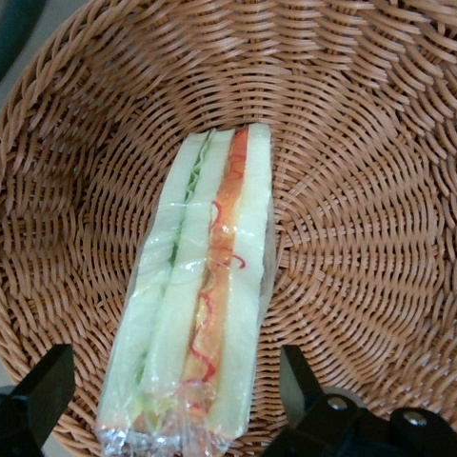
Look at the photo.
Input: Could you work out how far sideways the hand needs to shift to line up with the basket located at 381,95, in inches? Leave out the unit. Positive means right.
Output: +4.2
Input: Please report the up or down distance, in the wrist camera image, between the gripper's pointing line and the basket located at 381,95. (in inches) Leave out the unit. Count up as positive.
Output: +4.7
Input: gripper pushed 0.9 in where it points... still short of the basket located at 381,95? Reply YES or NO.
Output: YES
